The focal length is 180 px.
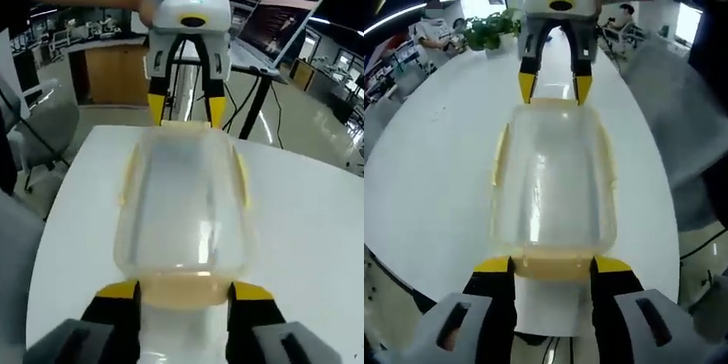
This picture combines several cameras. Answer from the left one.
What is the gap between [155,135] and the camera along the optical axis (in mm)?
211

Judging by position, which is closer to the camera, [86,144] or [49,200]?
[86,144]

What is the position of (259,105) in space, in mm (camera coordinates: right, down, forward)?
(275, -275, 567)

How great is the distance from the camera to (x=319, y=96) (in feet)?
10.549

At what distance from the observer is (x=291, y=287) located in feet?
0.660

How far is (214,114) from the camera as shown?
21.1cm

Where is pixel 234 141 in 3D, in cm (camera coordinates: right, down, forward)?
(11.2, -8.8, 37.2)

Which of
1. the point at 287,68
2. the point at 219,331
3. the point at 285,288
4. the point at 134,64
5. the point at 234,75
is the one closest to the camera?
the point at 219,331

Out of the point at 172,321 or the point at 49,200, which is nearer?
the point at 172,321

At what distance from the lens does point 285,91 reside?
9.629 feet

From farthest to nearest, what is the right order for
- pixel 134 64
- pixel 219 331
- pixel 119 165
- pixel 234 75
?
pixel 234 75 → pixel 134 64 → pixel 119 165 → pixel 219 331

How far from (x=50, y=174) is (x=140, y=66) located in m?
1.202

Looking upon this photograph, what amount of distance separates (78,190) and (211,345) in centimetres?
29.5

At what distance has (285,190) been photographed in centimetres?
31.0

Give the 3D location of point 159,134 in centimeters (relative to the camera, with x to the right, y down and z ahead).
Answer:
(-2.7, -5.7, 21.1)

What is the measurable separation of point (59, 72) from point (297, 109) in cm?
457.5

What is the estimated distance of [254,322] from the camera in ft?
0.184

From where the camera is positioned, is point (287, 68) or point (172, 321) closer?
point (172, 321)

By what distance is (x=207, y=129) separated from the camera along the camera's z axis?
0.684 feet

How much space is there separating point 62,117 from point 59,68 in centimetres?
361.5

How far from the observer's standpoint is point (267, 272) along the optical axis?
215mm

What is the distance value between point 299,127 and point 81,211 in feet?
8.866

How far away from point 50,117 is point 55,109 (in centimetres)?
8.6
